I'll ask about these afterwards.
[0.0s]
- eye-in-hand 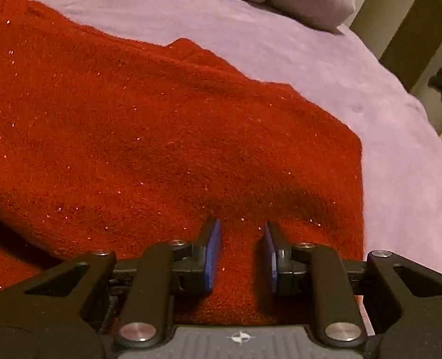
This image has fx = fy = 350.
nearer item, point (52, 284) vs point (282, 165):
point (52, 284)
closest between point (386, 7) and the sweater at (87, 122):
sweater at (87, 122)
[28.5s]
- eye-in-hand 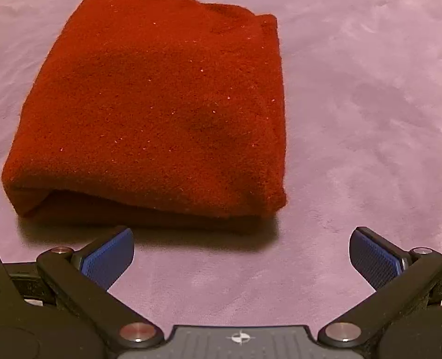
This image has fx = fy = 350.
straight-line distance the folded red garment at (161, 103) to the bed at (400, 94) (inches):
11
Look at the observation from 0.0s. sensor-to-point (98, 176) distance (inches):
6
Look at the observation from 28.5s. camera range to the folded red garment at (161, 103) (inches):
9
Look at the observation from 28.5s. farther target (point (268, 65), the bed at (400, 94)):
bed at (400, 94)
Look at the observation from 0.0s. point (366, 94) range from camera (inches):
18
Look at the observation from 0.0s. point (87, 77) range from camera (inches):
7
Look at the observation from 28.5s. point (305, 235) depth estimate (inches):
10
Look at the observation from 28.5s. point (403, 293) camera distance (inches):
3
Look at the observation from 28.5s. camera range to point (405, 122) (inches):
13
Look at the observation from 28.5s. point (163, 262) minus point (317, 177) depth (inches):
-2
